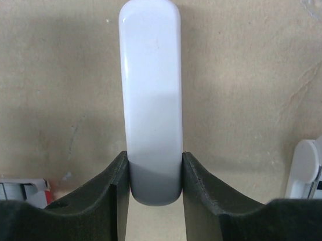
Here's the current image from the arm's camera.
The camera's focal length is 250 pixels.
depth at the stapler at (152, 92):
5 in.
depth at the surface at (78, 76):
6 in.
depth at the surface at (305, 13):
6 in.
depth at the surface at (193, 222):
4 in.
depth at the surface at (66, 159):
7 in.
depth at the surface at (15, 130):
7 in.
